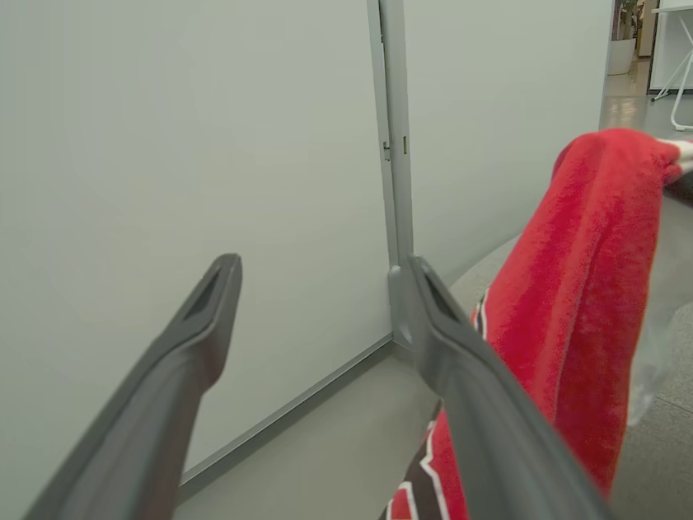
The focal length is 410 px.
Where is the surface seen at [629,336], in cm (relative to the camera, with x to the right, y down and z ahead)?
(10.1, 2.7, 15.0)

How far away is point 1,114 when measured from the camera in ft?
1.171

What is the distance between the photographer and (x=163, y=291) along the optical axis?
1.753 ft

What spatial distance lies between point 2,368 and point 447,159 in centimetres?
85.1

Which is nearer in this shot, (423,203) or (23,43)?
(23,43)

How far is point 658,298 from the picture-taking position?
0.596ft

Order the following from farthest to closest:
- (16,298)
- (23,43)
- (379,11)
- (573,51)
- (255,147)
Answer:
(573,51) > (379,11) > (255,147) > (16,298) > (23,43)

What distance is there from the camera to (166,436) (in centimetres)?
6.3

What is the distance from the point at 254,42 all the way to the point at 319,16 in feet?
0.410

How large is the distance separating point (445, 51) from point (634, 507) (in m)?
0.768

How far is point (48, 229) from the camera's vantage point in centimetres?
41.8

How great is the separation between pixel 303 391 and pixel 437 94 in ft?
2.133

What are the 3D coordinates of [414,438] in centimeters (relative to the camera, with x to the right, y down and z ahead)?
(12.6, 32.6, 75.6)

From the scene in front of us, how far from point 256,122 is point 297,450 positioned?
1.930ft

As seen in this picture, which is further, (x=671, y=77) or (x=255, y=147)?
(x=671, y=77)

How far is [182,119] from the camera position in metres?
0.486

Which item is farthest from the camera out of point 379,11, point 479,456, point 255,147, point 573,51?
point 573,51

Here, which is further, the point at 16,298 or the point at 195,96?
the point at 195,96

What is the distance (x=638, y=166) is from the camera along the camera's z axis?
148mm

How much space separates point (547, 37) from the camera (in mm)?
1036

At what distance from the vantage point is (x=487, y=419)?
69mm

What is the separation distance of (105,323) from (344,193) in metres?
0.434

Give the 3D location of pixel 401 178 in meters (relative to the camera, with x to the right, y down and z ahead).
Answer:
(0.112, -0.166, 0.811)
